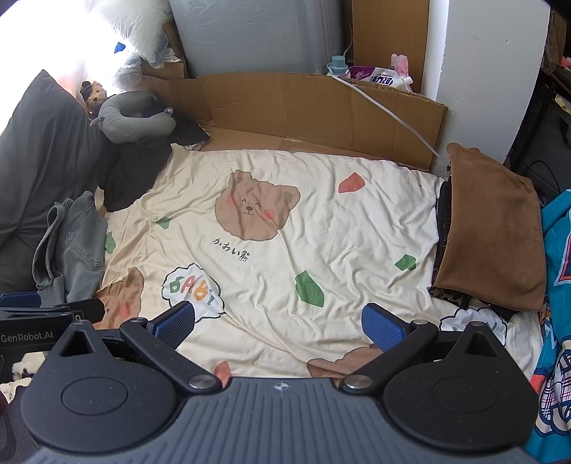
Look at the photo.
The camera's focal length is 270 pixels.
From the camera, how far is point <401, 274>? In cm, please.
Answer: 48.7 cm
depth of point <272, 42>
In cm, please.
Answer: 57.0 cm
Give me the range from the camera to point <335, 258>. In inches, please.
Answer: 21.1 in
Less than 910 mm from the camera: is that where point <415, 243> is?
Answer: Yes
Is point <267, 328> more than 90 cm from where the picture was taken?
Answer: No
